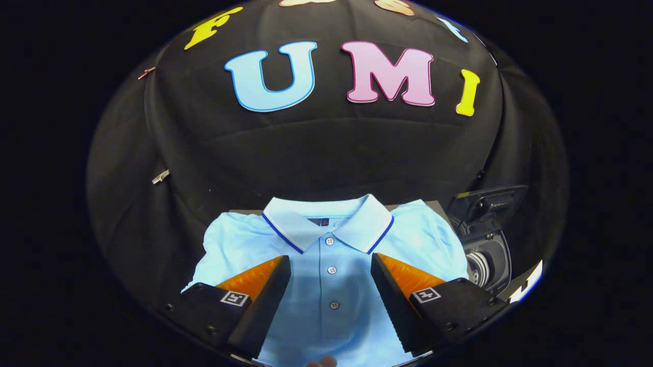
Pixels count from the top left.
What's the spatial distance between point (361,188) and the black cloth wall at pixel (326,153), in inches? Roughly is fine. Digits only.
11
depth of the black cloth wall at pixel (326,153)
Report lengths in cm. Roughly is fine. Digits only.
64
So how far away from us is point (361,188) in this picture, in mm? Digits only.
783
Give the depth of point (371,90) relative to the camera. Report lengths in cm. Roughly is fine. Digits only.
47
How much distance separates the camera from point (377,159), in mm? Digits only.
679
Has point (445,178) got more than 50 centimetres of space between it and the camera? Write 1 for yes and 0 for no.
1
